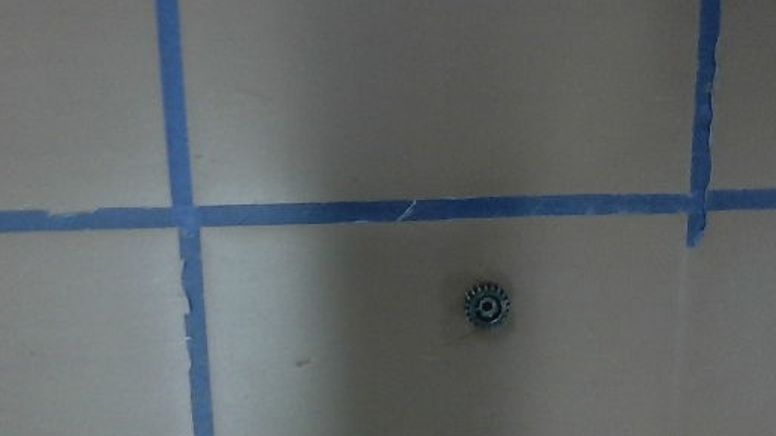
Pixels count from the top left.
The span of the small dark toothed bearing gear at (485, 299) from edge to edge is 2.1 cm.
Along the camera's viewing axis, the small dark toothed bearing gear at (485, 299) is 33.4 cm out.
